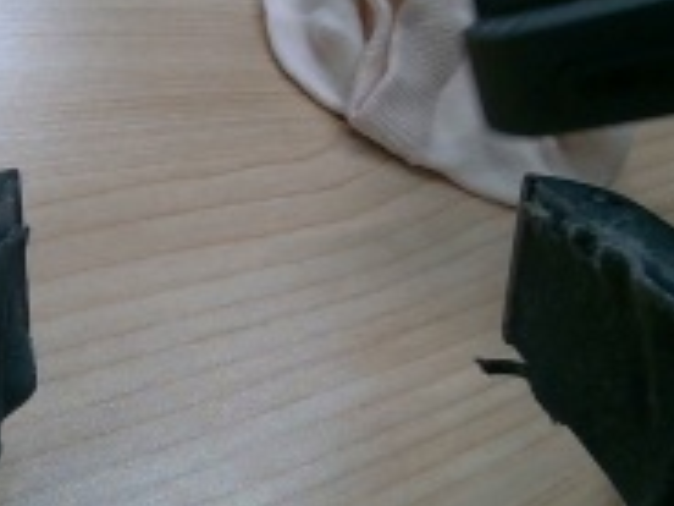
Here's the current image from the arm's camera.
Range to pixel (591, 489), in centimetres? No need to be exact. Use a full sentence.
The estimated depth of pixel (591, 489) from the camera is 16 cm.
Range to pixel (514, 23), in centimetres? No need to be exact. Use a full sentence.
The estimated depth of pixel (514, 23) from the camera is 16 cm.
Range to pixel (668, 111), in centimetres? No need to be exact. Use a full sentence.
The estimated depth of pixel (668, 111) from the camera is 15 cm.
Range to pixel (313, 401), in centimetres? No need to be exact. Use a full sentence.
The estimated depth of pixel (313, 401) from the camera is 14 cm.
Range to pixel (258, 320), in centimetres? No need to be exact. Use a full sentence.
The estimated depth of pixel (258, 320) from the camera is 15 cm.
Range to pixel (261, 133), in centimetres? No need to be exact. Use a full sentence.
The estimated depth of pixel (261, 133) from the camera is 19 cm.
